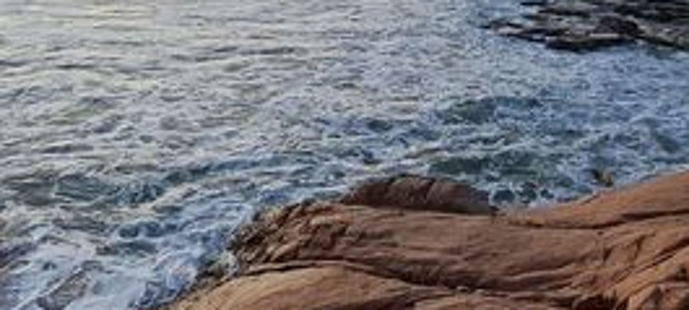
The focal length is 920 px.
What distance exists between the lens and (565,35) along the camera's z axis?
1458 centimetres

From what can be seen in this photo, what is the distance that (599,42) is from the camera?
46.2ft

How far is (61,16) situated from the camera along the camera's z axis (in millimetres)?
17157

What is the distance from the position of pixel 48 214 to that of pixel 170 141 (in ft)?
7.08

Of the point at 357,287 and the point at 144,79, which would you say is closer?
the point at 357,287

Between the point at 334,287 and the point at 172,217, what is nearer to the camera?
the point at 334,287

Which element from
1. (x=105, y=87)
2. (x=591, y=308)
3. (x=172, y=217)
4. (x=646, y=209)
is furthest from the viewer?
(x=105, y=87)

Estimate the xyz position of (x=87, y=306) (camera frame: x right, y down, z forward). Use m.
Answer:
(-1.77, 1.03, 6.20)

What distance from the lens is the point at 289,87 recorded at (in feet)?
38.9

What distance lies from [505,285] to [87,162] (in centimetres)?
504

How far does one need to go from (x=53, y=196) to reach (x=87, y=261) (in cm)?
145

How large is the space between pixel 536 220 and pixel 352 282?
1.66 metres

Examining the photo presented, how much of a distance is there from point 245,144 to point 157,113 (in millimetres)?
1691

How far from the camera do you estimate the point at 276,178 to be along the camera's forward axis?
8.56 m

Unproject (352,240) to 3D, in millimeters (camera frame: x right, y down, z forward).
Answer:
(42, 555, 6013)

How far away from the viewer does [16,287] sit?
6.44 metres

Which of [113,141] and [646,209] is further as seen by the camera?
[113,141]

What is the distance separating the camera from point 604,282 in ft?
17.0

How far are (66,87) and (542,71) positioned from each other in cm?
637

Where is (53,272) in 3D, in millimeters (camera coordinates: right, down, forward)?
(-2152, 864, 6653)

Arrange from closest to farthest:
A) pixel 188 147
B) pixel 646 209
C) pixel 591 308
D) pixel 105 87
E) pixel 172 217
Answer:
pixel 591 308, pixel 646 209, pixel 172 217, pixel 188 147, pixel 105 87

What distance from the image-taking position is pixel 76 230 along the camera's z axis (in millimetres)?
7396

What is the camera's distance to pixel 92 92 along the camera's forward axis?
1156 centimetres
